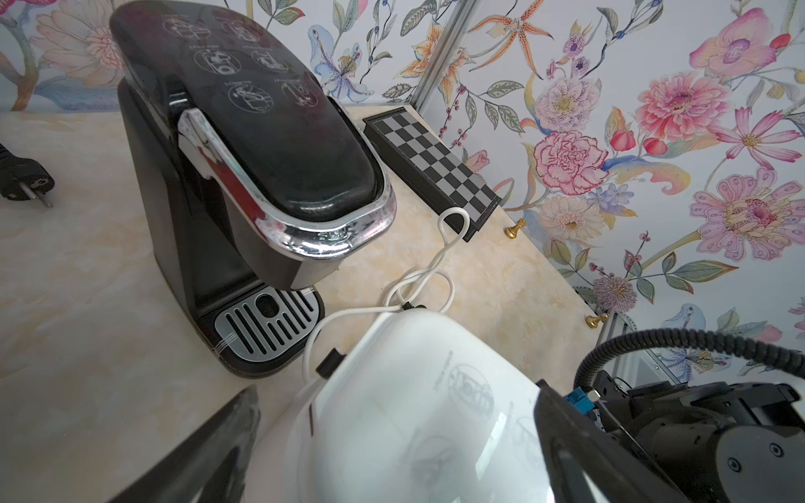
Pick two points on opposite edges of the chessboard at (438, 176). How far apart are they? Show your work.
Actual span ≈ 31.3 cm
Endpoints: (375, 115), (485, 220)
Span in pixels = √((485 − 375)² + (220 − 115)²) = 152 px
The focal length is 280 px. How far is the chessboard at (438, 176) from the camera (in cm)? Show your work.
Distance from the camera = focal length × actual span ÷ span in pixels = 280 × 31.3 ÷ 152 = 57.7 cm
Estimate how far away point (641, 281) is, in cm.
63.0
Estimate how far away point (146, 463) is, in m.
0.226
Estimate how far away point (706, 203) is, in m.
0.527
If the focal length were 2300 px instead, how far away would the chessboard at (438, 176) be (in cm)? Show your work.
Distance from the camera = focal length × actual span ÷ span in pixels = 2300 × 31.3 ÷ 152 = 473.6 cm
